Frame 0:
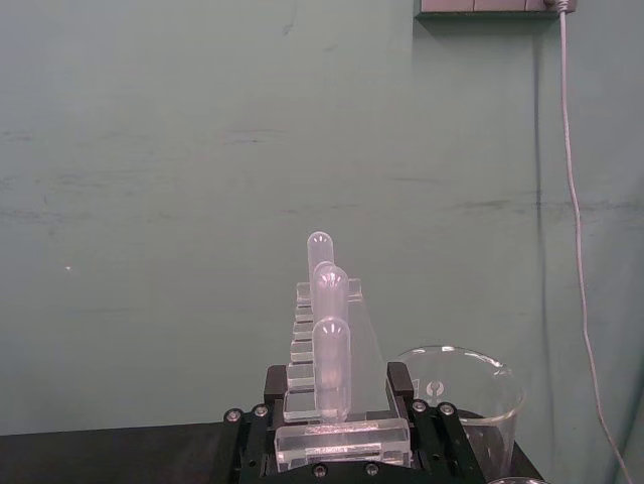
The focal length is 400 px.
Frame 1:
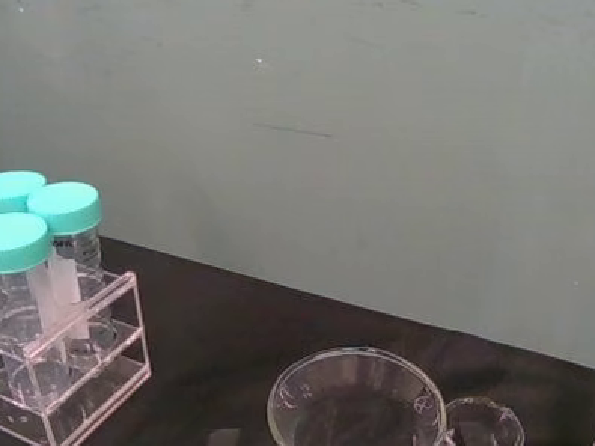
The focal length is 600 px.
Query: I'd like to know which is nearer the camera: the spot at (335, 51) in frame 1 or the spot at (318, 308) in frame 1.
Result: the spot at (318, 308) in frame 1
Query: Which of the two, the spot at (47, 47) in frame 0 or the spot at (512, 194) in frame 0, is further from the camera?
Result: the spot at (512, 194) in frame 0
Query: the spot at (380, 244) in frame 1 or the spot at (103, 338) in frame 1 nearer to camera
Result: the spot at (103, 338) in frame 1
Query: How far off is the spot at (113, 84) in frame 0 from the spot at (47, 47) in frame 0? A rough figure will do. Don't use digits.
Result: one hundred ten millimetres
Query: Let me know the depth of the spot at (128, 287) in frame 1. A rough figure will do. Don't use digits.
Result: three hundred twenty-eight millimetres
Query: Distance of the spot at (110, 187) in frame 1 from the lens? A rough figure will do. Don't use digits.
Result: one thousand eighteen millimetres
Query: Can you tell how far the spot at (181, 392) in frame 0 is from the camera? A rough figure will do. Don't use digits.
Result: eight hundred sixteen millimetres
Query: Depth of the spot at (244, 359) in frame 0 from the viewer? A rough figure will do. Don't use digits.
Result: eight hundred four millimetres
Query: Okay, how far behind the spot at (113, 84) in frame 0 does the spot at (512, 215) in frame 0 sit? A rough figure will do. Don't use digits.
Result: one hundred millimetres
